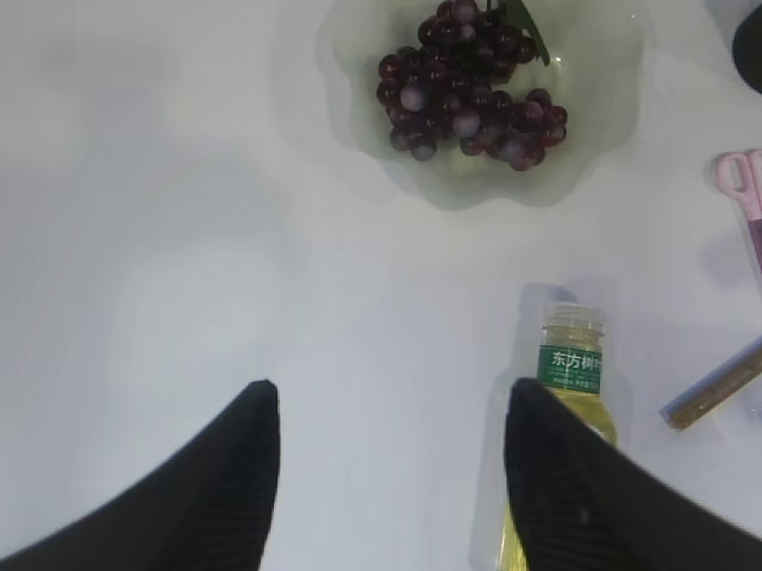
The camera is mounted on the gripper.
### I'm aiming for the bottle @ (573, 368): left or right from here?
Right

### How far is the bottle @ (573, 368) in front of your fingers, counting only the direction they point?
0.23 m

